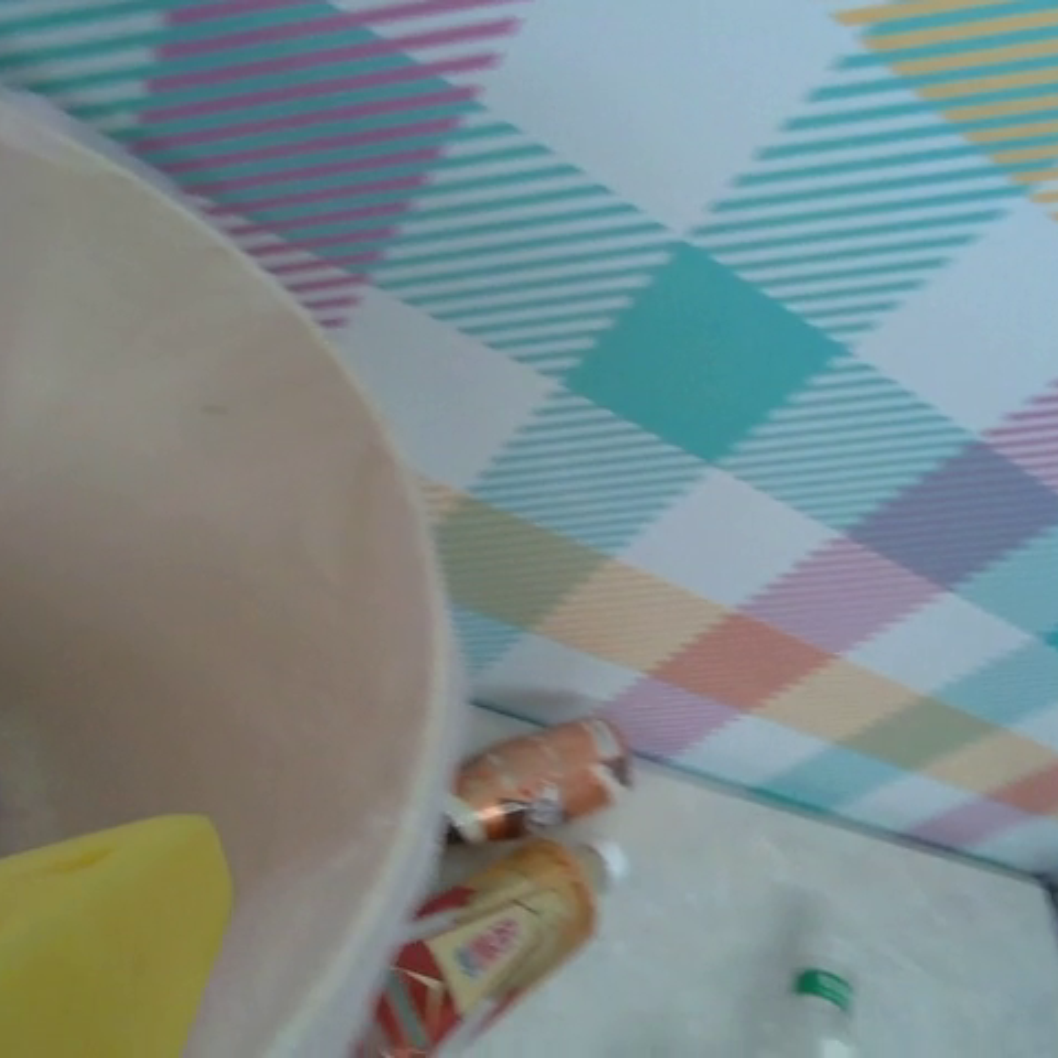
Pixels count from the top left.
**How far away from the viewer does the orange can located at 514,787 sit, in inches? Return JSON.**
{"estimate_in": 19.3}

